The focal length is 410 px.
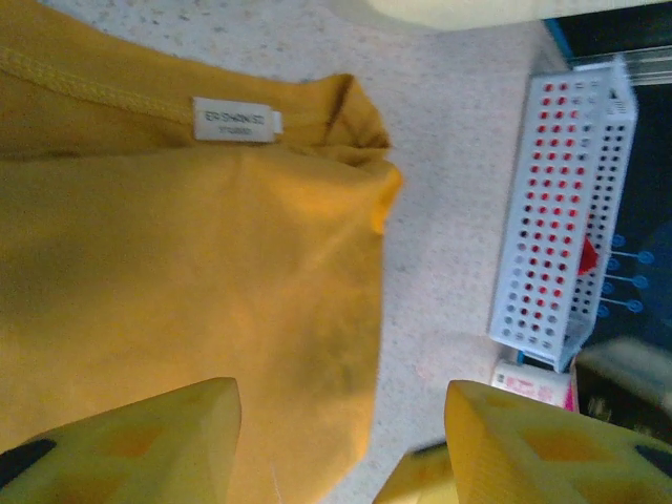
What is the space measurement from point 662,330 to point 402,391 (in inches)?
18.26

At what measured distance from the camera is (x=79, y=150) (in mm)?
135

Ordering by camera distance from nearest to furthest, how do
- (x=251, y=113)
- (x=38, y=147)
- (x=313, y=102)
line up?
(x=38, y=147) → (x=251, y=113) → (x=313, y=102)

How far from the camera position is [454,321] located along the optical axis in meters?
0.414

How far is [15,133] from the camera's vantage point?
122 mm

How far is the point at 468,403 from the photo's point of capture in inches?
3.04

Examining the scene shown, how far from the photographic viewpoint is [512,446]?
0.062 metres

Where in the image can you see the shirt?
(189,263)

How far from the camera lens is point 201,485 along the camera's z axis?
2.76 inches

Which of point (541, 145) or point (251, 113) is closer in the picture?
point (251, 113)

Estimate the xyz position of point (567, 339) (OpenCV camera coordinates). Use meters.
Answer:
(0.313, 0.119, 0.548)

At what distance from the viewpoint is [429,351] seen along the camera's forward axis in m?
0.382

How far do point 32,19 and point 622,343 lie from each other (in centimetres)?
22.4

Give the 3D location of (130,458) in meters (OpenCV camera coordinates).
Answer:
(-0.031, 0.031, 0.061)

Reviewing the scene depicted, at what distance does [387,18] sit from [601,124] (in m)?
0.300

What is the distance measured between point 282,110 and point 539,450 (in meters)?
0.176

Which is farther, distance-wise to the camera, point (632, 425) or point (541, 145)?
point (541, 145)

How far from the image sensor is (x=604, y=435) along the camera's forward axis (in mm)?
65
